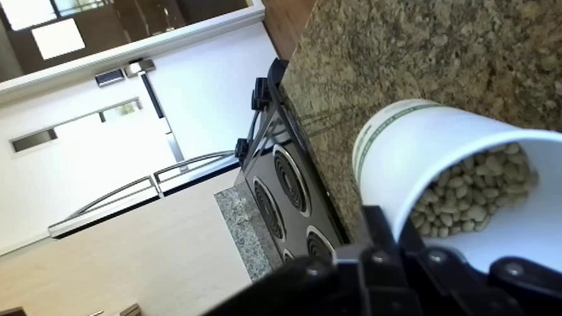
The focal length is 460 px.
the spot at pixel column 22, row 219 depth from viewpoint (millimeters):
2493
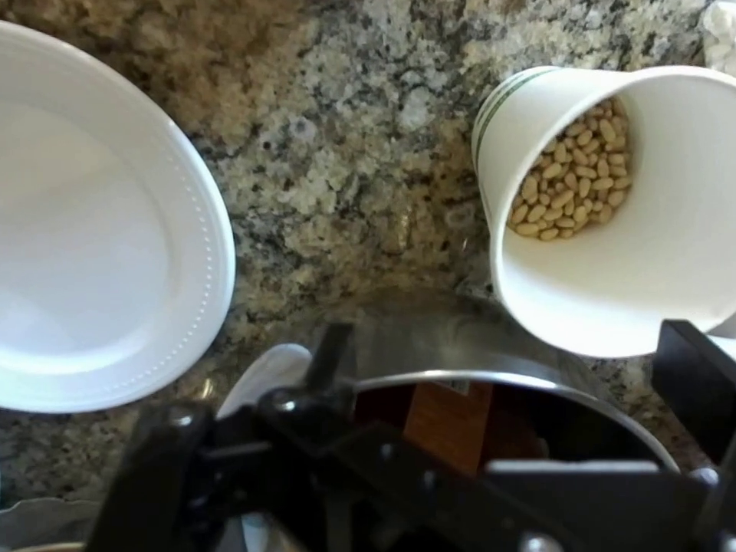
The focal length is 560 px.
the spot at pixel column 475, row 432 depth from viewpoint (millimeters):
236
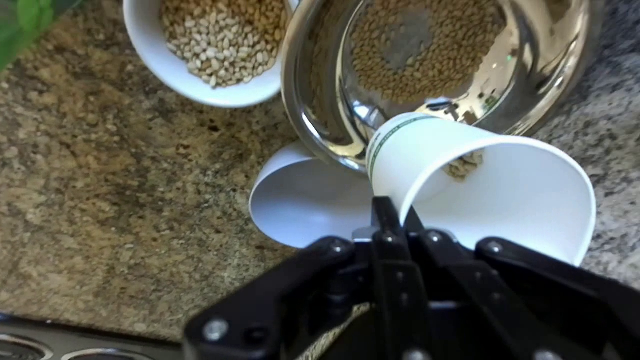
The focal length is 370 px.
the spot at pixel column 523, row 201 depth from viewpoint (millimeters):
193
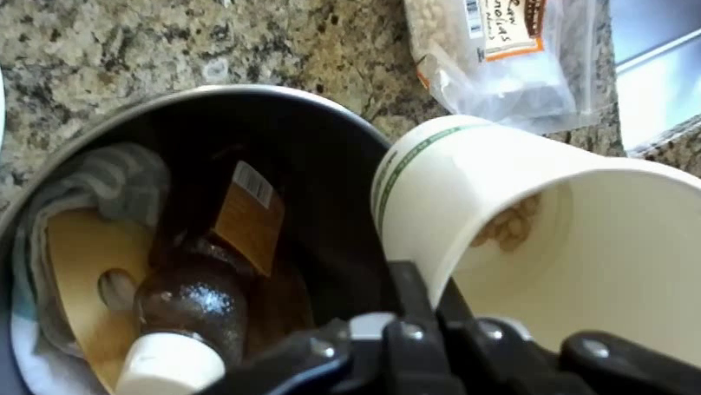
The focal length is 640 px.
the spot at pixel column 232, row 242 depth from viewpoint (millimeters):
280
